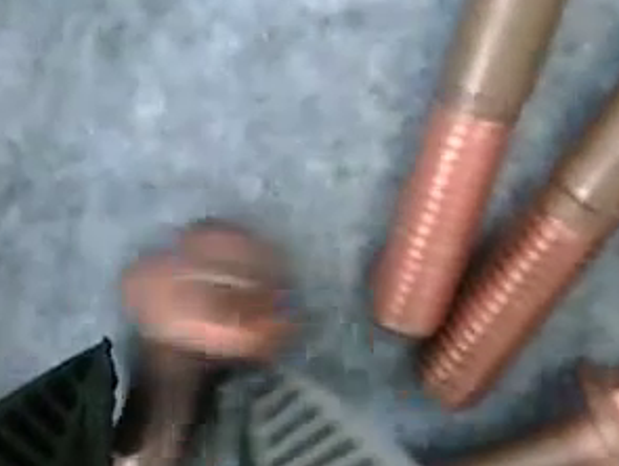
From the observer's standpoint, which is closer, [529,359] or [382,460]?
[382,460]

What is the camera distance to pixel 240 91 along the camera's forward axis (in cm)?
10.9

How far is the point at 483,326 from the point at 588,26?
3.5 centimetres

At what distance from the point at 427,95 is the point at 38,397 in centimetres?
5.6

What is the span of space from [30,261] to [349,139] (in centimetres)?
4.2

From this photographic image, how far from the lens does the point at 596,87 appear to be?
0.362 ft

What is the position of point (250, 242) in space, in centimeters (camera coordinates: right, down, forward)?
(-0.7, 0.1, 11.0)

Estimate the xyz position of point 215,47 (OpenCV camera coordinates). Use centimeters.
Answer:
(-1.1, -2.1, 10.7)

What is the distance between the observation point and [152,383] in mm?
115

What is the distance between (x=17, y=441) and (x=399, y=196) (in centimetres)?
5.2

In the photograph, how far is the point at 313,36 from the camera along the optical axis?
107 millimetres

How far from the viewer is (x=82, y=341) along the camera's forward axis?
0.396 feet

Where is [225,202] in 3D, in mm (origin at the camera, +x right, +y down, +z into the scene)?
(-10, -4, 114)

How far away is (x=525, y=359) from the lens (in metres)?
0.122

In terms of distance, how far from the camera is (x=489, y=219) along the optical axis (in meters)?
0.115

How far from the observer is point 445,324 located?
0.116 meters

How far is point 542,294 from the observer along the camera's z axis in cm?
11.1

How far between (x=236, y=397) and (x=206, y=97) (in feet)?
0.118

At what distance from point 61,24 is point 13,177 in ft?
0.066
